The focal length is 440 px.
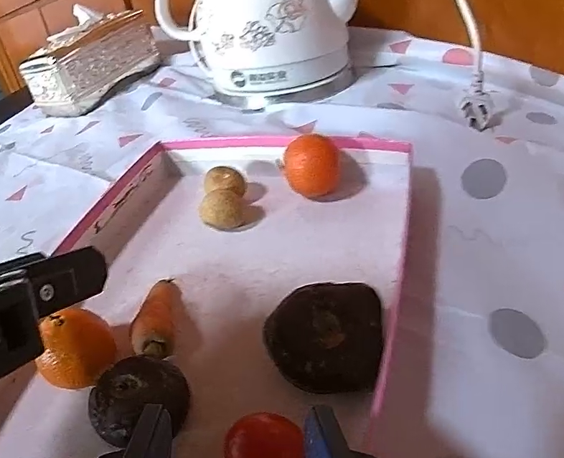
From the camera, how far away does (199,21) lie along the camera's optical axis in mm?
398

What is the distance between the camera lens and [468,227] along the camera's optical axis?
238 millimetres

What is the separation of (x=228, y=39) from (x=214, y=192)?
0.194 metres

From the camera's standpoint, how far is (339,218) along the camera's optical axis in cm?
26.0

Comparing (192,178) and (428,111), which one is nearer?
(192,178)

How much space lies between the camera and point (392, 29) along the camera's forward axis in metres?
0.466

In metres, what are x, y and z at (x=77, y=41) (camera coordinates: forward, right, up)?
(0.492, -0.252, 0.252)

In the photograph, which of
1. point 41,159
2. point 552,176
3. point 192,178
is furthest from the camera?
point 41,159

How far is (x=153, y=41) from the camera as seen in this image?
0.582 metres

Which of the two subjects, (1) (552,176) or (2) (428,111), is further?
(2) (428,111)

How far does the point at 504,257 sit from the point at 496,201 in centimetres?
4.7

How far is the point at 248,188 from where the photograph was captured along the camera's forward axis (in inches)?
11.71

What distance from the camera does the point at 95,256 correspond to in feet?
0.506

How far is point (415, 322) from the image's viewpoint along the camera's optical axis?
0.636 feet

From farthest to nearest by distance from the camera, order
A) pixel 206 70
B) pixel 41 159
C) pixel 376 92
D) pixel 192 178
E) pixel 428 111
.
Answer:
pixel 206 70 > pixel 41 159 > pixel 376 92 > pixel 428 111 > pixel 192 178

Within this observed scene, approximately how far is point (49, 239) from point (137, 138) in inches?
5.84

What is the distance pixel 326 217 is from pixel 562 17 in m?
0.337

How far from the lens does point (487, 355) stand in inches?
6.91

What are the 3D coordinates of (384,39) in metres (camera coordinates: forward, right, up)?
(0.450, 0.115, 0.213)

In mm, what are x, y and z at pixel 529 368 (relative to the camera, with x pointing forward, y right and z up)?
(168, 112, -57)

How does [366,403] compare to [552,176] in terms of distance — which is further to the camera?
[552,176]

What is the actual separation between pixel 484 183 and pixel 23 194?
395 mm

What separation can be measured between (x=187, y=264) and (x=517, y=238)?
0.189m
